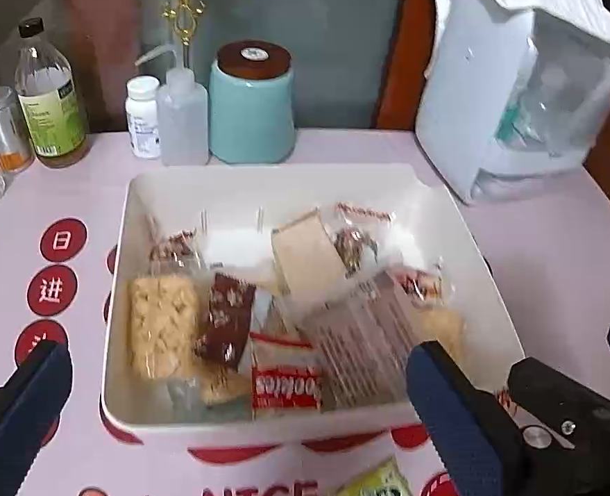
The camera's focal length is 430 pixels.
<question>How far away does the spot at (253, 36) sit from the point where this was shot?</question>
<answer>52.3 cm</answer>
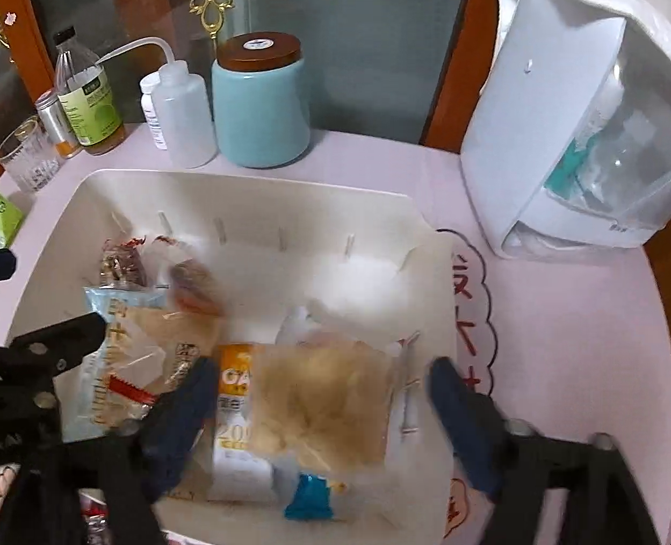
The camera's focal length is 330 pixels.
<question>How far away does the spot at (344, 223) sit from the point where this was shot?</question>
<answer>26.8 cm</answer>
